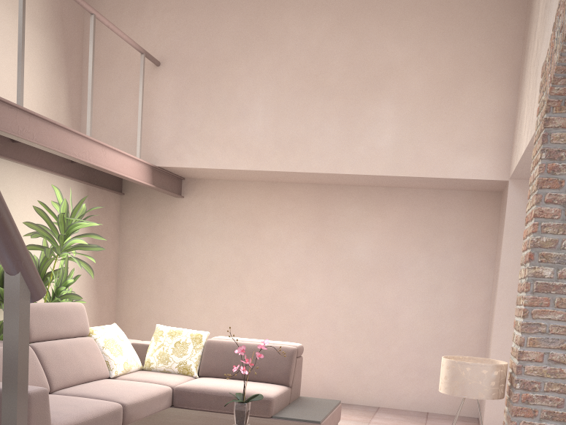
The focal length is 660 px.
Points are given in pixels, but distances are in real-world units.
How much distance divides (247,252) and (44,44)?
2.62 meters

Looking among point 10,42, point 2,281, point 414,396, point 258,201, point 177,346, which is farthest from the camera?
point 258,201

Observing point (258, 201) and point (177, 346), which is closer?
point (177, 346)

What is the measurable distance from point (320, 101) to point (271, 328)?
2.31 metres

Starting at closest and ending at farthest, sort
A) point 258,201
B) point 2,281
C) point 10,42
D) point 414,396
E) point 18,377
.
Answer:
point 18,377, point 2,281, point 10,42, point 414,396, point 258,201

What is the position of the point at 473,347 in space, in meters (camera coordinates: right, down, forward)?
(1.91, 1.32, 6.45)

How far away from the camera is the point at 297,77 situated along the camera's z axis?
649 cm

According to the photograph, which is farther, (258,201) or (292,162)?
(258,201)

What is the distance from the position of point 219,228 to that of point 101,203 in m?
1.24

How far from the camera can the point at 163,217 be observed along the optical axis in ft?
24.3

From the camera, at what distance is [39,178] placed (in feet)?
20.0

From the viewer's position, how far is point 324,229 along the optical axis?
22.8ft

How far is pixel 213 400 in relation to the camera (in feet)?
15.7

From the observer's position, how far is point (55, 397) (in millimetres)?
4034

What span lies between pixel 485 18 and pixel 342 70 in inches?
50.7

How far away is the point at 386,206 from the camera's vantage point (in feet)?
22.4

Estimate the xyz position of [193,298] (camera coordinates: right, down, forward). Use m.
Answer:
(-0.98, 0.93, 7.22)

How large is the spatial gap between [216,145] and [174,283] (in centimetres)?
164

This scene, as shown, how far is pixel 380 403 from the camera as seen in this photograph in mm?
6597

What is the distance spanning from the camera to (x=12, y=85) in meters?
5.96

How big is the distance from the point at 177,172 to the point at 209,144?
62 centimetres

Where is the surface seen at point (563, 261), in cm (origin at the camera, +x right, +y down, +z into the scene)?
(151, 26, 355)

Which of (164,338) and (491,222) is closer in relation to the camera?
(164,338)
